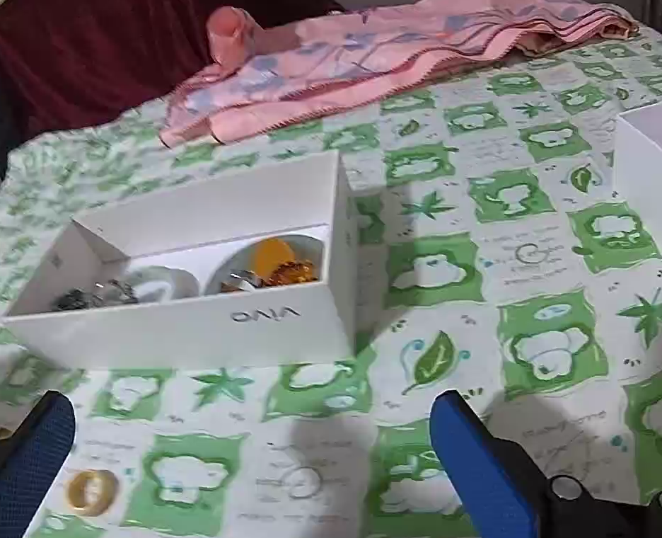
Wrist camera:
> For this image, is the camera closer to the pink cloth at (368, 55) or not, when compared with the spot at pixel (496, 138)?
No.
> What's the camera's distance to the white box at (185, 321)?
Roughly 0.167 m.
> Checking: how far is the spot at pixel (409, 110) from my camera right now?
Roughly 0.320 m.
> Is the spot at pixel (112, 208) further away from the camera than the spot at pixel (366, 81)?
No.
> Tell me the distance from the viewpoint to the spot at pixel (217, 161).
Roughly 0.345 m.
